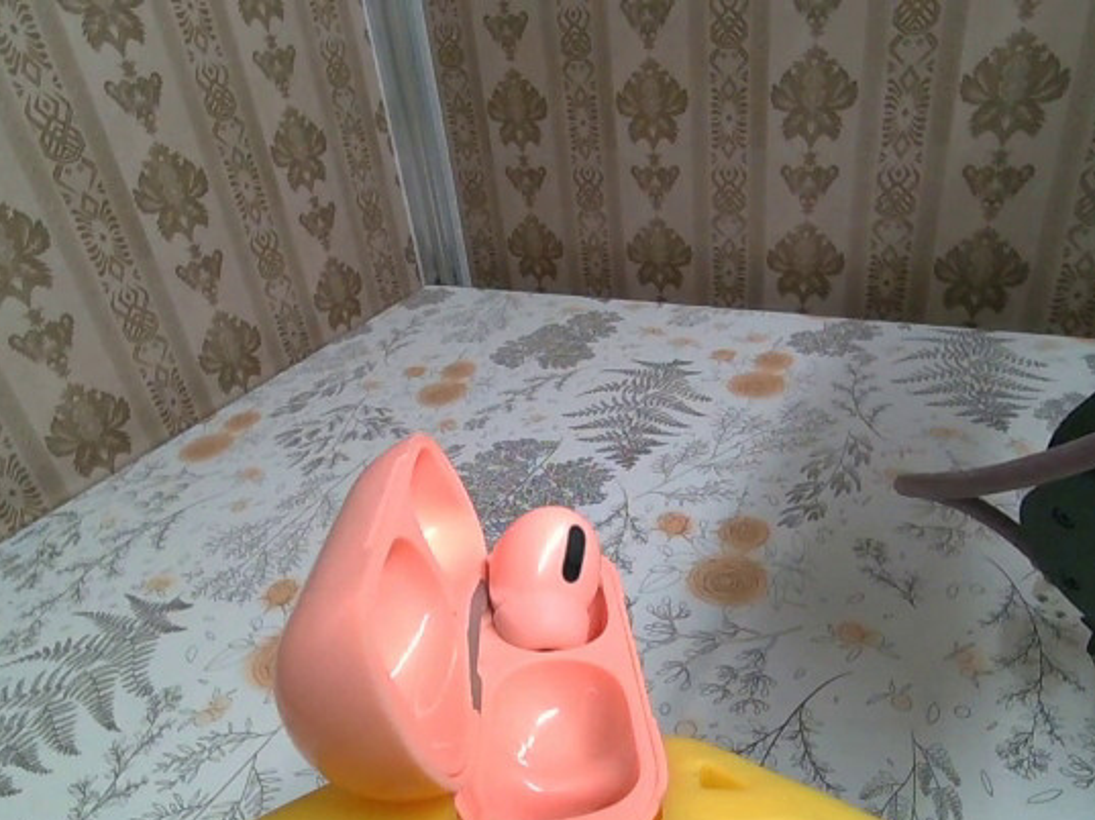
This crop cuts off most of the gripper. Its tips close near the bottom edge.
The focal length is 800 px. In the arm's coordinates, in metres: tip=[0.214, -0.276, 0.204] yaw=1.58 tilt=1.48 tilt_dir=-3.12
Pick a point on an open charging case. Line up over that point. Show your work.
Open charging case: pixel (549, 745)
Spot straight below the gripper: (560, 781)
Error right in the image ≈ 0.000 m
Error up in the image ≈ -0.003 m
Image right, in the arm's axes = (cos(yaw), sin(yaw)) = (cos(1.58), sin(1.58)) = (-0.009, 1.000)
Image up, in the arm's axes = (-sin(yaw), cos(yaw)) = (-1.000, -0.009)
Move = error right × image right + error up × image up = 0.000 × (-0.009, 1.000) + (-0.003) × (-1.000, -0.009) = (0.003, 0.000) m
New position = tip + move = (0.214, -0.276) + (0.003, 0.000) = (0.217, -0.276) m
Distance to move = √(0.003² + 0.000²) = 0.003 m
Already lined up (within 0.02 m)? 0.003 < 0.02, so yes
